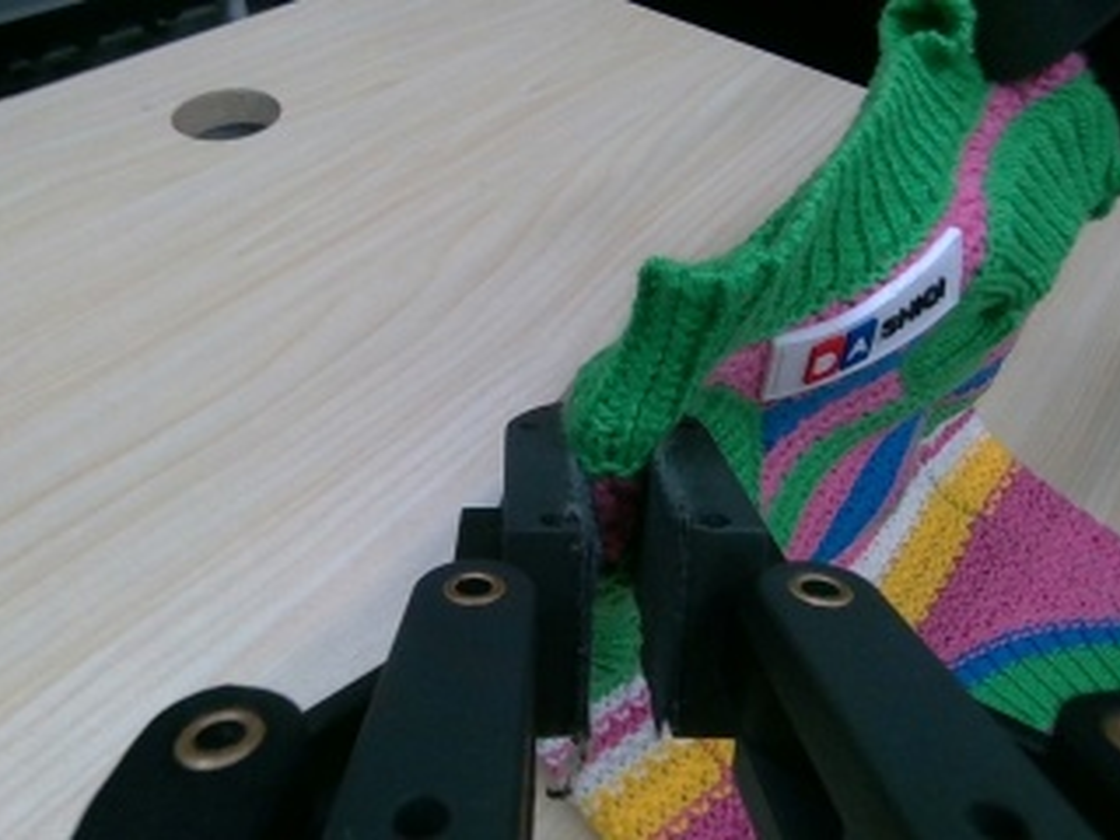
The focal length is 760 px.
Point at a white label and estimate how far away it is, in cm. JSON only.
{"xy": [838, 344], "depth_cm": 10.0}
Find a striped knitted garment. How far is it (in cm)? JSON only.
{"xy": [1048, 610], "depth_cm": 19.3}
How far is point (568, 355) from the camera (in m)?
0.260
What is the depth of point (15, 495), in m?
0.215
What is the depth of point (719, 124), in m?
0.363
